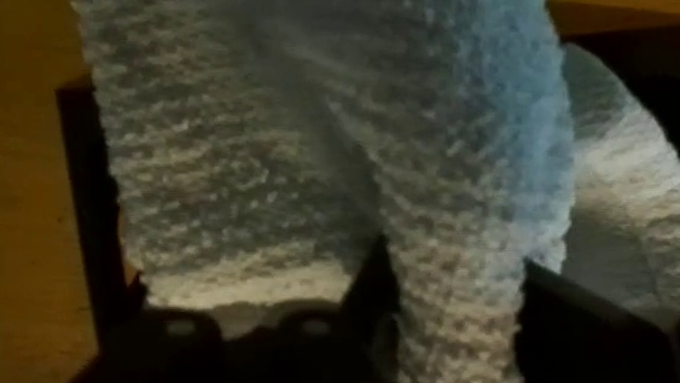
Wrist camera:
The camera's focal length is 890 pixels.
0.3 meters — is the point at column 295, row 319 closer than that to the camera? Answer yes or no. yes
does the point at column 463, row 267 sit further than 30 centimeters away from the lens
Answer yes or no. no
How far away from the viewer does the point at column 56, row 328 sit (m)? 0.334 meters
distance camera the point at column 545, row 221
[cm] 16.4 centimeters
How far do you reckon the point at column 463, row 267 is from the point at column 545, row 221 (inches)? 0.7 inches
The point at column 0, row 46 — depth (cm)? 30.5 centimeters
